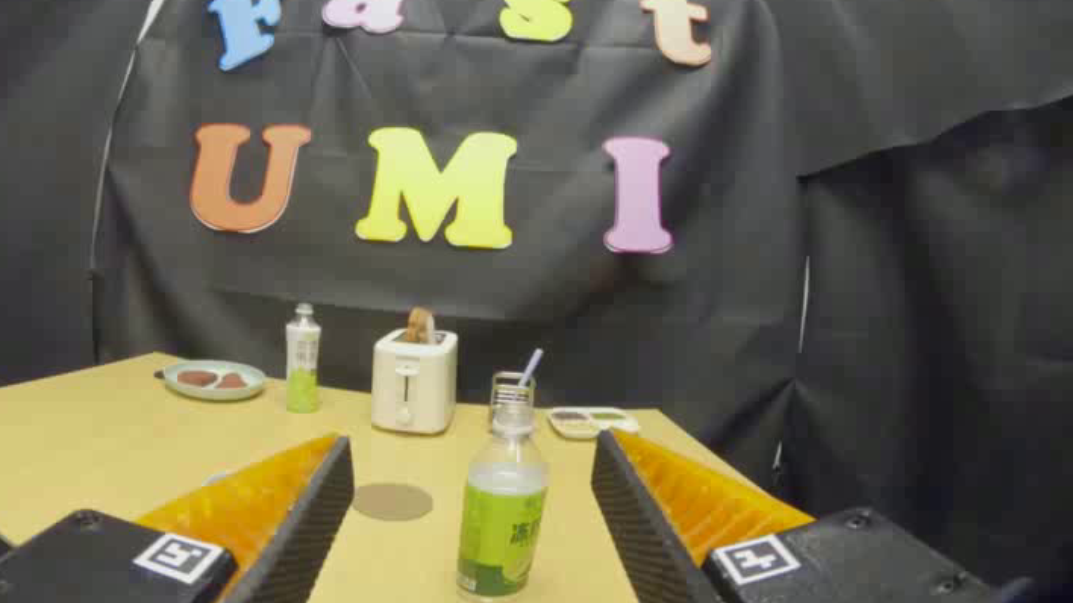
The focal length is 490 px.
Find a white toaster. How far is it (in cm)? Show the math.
Pixel: (411, 362)
Edge pixels: (373, 379), (455, 383)
Size in pixels = √((455 - 373)² + (383 - 379)²) = 82 px
Actual size ≈ 12.9 cm
Depth = focal length × actual size / size in pixels = 490 × 12.9 / 82 = 77.1 cm
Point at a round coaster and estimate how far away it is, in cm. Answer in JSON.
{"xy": [384, 499], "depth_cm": 47.6}
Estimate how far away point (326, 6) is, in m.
1.128
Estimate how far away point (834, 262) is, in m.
0.887
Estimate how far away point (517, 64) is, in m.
1.118
